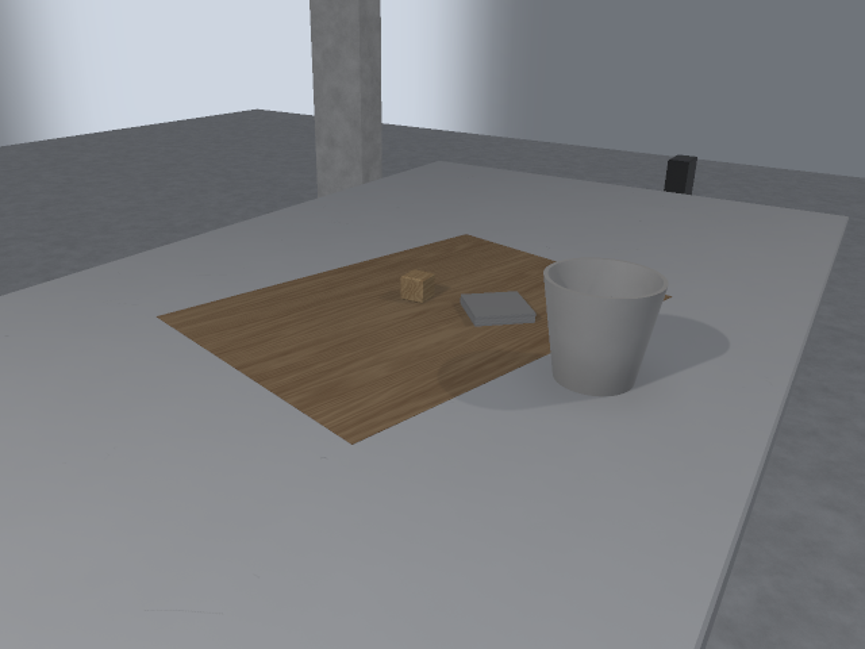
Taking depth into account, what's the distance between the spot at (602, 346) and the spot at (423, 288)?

20.9 cm

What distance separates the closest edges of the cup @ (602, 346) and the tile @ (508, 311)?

7.0 cm

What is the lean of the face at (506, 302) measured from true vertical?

90 degrees

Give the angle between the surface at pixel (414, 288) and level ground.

90 degrees

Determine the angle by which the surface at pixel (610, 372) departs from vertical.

9 degrees

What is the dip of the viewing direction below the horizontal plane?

23 degrees

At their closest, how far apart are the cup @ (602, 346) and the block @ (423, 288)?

14.8 cm

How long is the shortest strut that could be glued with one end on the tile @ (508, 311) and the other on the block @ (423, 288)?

2.8 cm

